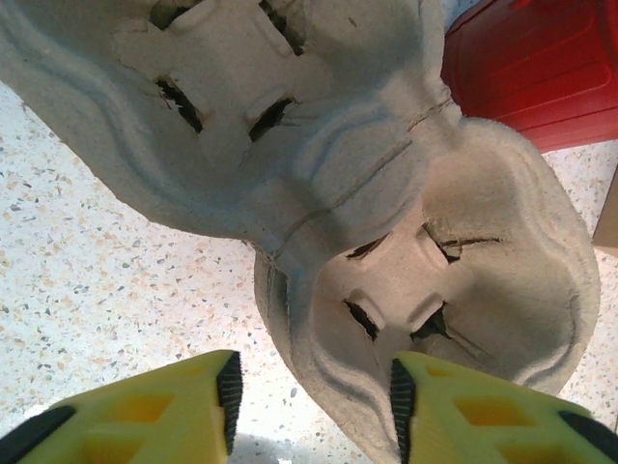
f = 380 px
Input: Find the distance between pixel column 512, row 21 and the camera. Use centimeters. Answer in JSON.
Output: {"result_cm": 15}
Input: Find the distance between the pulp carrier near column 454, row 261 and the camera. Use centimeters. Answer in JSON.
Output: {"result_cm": 16}
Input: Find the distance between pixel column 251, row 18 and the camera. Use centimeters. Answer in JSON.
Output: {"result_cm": 12}
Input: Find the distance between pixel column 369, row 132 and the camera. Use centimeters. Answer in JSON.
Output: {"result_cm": 10}
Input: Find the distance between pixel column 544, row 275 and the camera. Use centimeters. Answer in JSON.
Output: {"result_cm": 14}
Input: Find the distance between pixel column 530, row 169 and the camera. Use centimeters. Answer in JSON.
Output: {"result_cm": 12}
